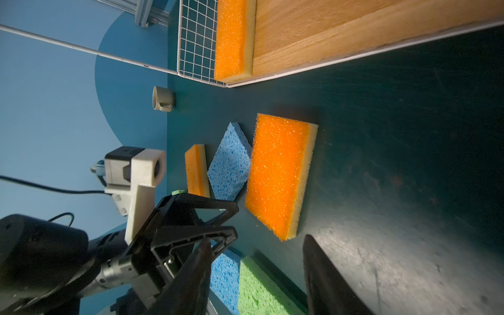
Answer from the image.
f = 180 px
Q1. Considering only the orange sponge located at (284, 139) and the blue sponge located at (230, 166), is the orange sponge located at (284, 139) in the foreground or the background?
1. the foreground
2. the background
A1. 1

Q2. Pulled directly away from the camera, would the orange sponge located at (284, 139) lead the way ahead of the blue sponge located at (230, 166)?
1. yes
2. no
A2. 2

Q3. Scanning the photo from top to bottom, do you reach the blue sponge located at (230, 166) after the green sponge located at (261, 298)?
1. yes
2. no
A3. 2

